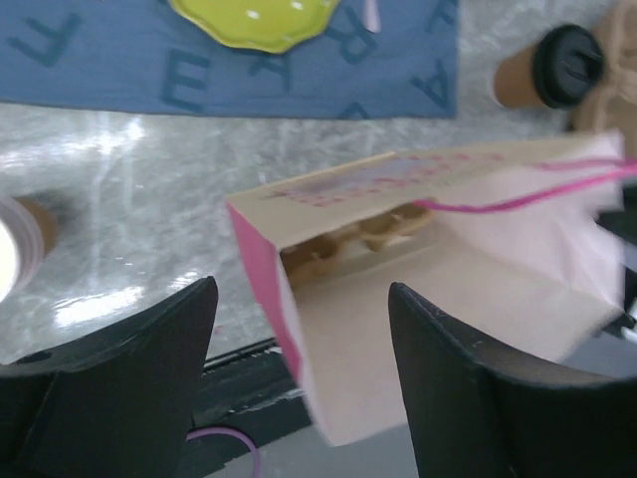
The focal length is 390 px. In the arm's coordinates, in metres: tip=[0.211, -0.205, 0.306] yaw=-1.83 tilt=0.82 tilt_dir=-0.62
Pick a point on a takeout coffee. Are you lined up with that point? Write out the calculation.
Takeout coffee: at (552, 70)
Spot straight below the gripper: (217, 224)
Offset right in the picture ≈ 0.337 m
Offset up in the picture ≈ 0.167 m
Picture right, in the arm's axes = (cos(yaw), sin(yaw)) = (cos(-1.83), sin(-1.83)) = (-0.256, -0.967)
Picture up, in the arm's axes = (-sin(yaw), cos(yaw)) = (0.967, -0.256)
Move = offset right × picture right + offset up × picture up = 0.337 × (-0.256, -0.967) + 0.167 × (0.967, -0.256) = (0.075, -0.369) m
New position = tip + move = (0.211, -0.205) + (0.075, -0.369) = (0.286, -0.574) m
Distance to move = √(0.075² + (-0.369)²) = 0.377 m
Lined up (within 0.02 m)? 0.377 ≥ 0.02, so no
